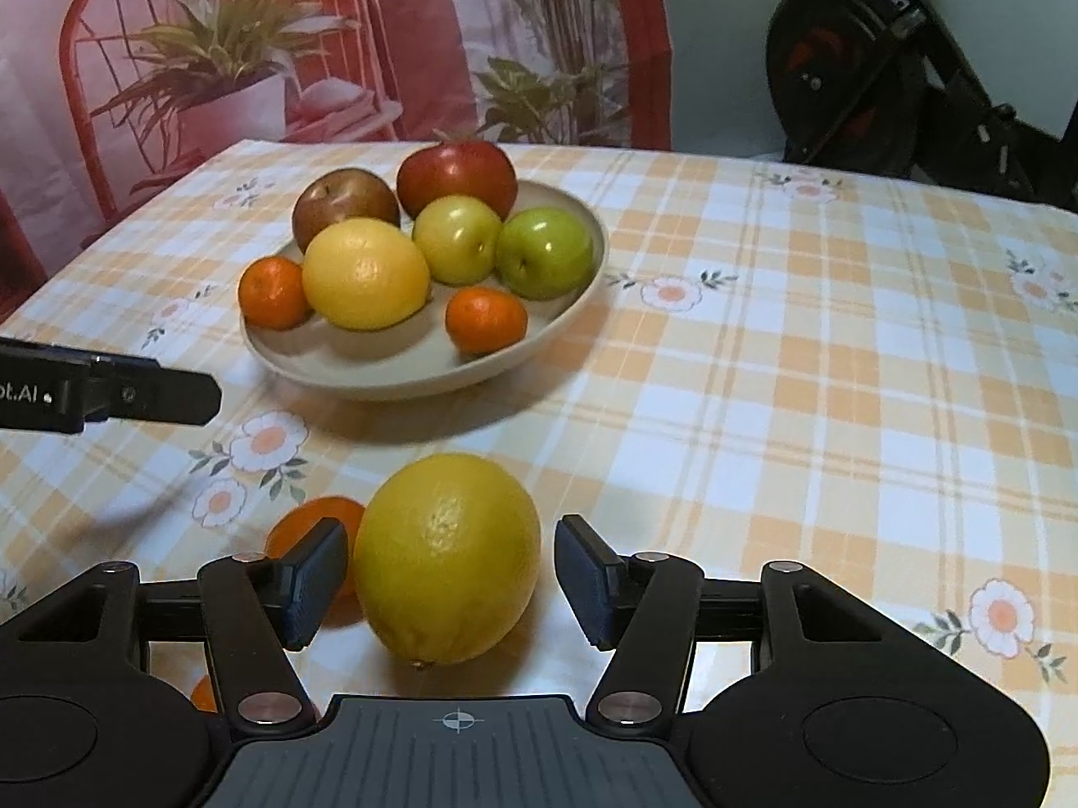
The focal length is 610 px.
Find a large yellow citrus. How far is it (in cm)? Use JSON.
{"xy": [445, 557], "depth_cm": 13.2}
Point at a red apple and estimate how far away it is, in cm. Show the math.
Pixel: (472, 166)
Endpoints: (396, 178), (517, 179)
Span in the image = √((517 − 396)² + (179 − 178)²) = 121 px
Actual span ≈ 6.9 cm
Depth = focal length × actual span ÷ span in the image = 610 × 6.9 ÷ 121 = 34.8 cm
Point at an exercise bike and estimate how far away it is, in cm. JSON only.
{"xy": [872, 84], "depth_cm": 88.6}
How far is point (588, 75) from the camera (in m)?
0.870
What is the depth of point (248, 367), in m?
0.324
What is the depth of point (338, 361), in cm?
30.3
